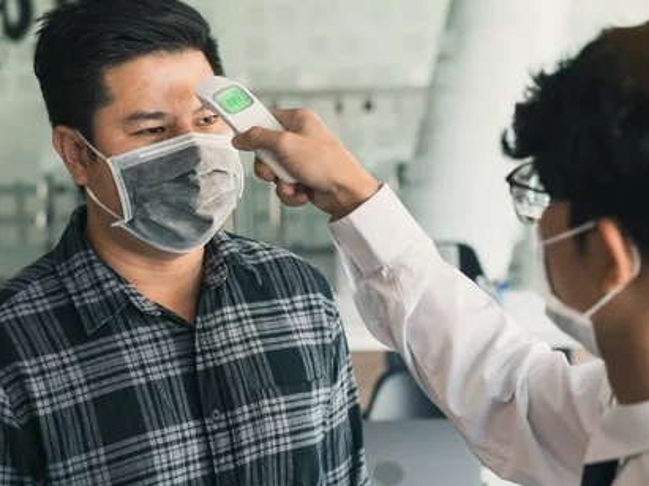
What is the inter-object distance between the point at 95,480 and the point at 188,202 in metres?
0.36

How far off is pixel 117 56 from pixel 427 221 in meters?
3.05

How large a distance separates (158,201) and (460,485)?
121 centimetres

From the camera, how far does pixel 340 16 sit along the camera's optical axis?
4.32m

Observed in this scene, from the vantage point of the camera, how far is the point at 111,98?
4.70ft

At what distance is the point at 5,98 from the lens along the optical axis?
15.0 ft

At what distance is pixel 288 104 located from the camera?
14.5ft

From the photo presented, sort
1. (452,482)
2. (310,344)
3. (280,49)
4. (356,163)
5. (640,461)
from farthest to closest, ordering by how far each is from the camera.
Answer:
(280,49), (452,482), (310,344), (356,163), (640,461)

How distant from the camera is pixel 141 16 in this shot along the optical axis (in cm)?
143

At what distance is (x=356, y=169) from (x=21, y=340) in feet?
1.45

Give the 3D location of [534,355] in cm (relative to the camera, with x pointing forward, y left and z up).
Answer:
(129, -24, -13)

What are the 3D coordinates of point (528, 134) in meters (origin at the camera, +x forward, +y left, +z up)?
(1.00, -0.18, 0.10)

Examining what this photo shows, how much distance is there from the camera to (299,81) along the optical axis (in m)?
4.39

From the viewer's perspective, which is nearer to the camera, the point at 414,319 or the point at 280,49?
the point at 414,319

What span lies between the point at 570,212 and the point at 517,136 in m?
0.09

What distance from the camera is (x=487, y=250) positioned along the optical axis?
436cm

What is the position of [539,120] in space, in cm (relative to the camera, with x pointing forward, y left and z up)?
(99, -19, 11)

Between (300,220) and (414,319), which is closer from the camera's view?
(414,319)

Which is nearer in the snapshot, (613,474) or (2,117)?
(613,474)

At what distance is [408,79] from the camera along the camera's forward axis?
14.3 ft

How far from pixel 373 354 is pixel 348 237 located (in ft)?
12.1

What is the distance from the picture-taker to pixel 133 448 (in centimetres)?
132

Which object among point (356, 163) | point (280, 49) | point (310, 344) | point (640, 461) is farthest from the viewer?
point (280, 49)
